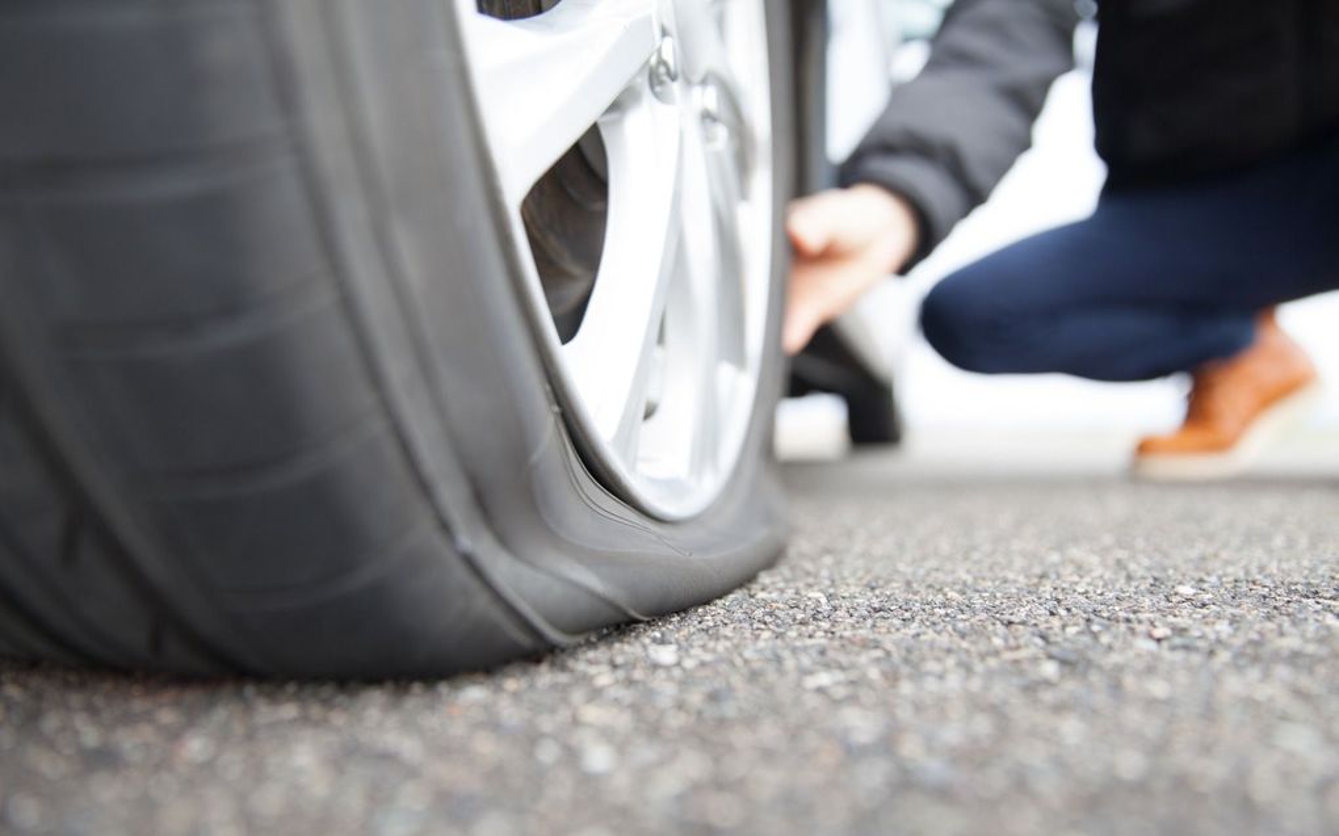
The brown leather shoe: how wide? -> Around 0.1 meters
